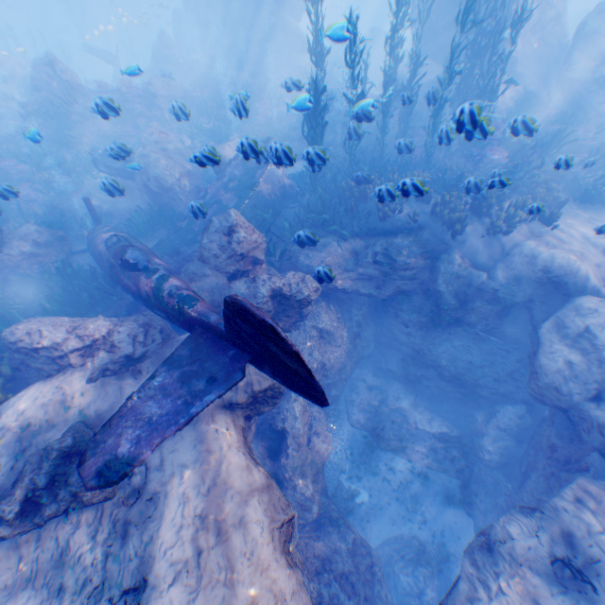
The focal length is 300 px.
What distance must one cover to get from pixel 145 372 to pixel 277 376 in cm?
376

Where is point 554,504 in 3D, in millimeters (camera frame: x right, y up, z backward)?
(4541, -3638, -5453)

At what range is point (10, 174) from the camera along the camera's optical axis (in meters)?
14.1

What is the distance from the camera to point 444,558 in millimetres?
11383

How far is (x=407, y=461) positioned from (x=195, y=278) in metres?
14.9

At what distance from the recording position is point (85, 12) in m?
46.8

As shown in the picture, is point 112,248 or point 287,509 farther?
point 112,248

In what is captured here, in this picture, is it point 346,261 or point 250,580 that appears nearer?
point 250,580

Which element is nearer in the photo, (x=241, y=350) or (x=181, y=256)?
(x=241, y=350)

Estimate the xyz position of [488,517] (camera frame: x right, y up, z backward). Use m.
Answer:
(6.09, -7.05, -9.92)

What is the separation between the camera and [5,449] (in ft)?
17.5

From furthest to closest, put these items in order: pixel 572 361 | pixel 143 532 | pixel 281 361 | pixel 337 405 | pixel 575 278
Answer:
1. pixel 337 405
2. pixel 575 278
3. pixel 572 361
4. pixel 143 532
5. pixel 281 361

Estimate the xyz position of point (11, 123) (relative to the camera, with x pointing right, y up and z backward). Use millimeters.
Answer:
(-19489, 12010, -20281)

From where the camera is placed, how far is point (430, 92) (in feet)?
30.6

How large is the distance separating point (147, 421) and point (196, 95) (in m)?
21.6

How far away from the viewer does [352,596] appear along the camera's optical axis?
6.93m

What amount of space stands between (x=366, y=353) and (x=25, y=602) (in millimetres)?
10273

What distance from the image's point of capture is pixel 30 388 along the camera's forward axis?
243 inches

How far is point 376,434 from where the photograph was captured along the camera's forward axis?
1215 cm

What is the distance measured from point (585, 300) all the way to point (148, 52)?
68.3 metres

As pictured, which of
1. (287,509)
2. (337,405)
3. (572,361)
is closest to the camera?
(287,509)

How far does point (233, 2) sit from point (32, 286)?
97.5 feet

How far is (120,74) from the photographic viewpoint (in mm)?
26328
